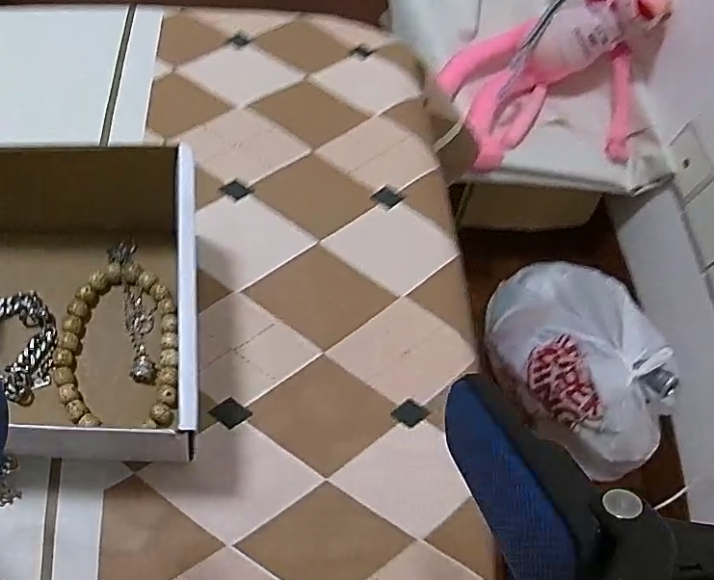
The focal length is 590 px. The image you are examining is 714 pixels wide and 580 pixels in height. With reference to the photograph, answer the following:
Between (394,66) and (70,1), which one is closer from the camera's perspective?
(394,66)

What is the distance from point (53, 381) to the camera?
0.796 ft

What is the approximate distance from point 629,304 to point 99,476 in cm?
66.3

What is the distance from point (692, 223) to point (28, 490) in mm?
779

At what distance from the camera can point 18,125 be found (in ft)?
0.971

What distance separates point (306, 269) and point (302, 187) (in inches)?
2.00

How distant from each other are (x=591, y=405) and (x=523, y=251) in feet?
1.019

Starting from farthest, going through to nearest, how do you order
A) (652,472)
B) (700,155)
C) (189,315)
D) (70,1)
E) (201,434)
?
1. (70,1)
2. (652,472)
3. (700,155)
4. (201,434)
5. (189,315)

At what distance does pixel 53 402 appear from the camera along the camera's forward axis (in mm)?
238

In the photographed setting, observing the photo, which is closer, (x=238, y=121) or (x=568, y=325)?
(x=238, y=121)

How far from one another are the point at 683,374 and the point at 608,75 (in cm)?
42.2

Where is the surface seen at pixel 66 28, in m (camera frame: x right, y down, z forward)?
(-0.191, -0.176, 0.336)

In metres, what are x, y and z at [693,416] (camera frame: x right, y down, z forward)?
(0.465, 0.181, 0.705)

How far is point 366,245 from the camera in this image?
316 millimetres

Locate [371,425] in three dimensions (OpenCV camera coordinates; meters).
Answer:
(0.008, 0.063, 0.274)

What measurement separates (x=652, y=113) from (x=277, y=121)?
2.067ft

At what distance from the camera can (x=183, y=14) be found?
0.363 metres

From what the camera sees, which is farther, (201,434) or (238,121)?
(238,121)

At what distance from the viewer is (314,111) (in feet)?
1.148

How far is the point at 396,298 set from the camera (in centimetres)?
30.6

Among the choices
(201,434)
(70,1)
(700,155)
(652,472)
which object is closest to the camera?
(201,434)

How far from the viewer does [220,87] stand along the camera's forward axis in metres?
0.341

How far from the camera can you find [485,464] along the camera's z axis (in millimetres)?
102
